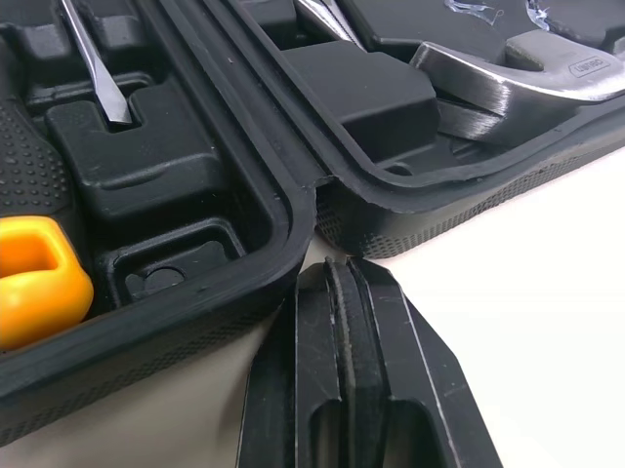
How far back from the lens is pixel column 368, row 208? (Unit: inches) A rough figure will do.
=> 3 in, roughly.
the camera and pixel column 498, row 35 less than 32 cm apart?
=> yes
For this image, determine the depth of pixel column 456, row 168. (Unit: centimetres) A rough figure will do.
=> Its depth is about 9 cm.
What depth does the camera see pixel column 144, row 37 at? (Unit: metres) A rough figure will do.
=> Its depth is about 0.11 m.
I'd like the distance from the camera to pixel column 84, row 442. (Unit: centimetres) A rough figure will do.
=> Maybe 8 cm.
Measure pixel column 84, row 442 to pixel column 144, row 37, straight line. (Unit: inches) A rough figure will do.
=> I'd say 4 in.
